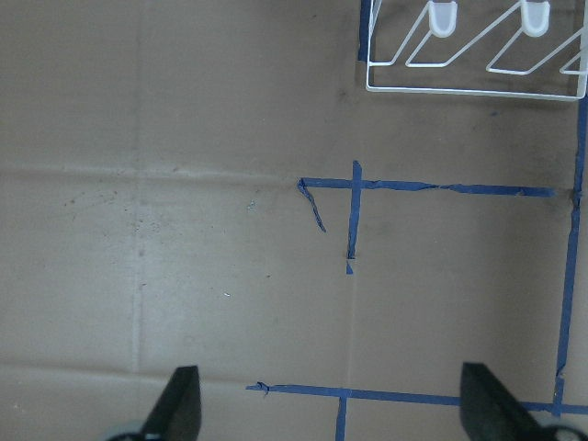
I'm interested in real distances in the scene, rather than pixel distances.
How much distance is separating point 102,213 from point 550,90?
0.520 metres

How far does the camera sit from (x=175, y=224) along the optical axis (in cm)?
49.5

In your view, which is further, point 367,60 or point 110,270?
point 110,270

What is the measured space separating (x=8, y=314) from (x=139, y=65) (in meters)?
0.339

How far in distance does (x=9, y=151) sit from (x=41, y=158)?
0.135ft

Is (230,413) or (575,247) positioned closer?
(575,247)

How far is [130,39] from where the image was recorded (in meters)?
0.486

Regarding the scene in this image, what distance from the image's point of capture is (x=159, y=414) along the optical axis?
0.114m

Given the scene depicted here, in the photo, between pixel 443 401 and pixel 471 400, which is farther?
pixel 443 401

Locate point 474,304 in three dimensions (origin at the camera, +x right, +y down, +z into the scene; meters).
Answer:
(0.200, 0.094, 0.478)

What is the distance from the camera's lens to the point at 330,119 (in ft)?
1.562

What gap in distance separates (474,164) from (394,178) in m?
0.088

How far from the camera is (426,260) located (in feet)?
1.569

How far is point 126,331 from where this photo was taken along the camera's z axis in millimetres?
507

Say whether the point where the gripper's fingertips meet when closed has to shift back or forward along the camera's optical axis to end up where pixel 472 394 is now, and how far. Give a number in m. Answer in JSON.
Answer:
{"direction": "back", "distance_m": 0.025}

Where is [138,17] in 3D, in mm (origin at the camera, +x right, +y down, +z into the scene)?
(-179, -230, 483)

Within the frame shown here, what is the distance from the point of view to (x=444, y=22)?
307 millimetres

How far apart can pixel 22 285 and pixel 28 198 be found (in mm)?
105

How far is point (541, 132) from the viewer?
46.2cm

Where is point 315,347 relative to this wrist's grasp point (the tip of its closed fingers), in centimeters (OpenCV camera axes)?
(1.1, 8.9, 33.3)

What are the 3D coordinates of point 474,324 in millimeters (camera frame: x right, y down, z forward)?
(200, 117, 479)

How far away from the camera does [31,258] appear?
510 millimetres

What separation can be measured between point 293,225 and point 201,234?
10.7 centimetres

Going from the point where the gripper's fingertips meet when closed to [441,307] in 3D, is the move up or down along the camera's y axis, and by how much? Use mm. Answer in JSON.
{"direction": "down", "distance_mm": 40}

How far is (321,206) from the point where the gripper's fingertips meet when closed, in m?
0.331
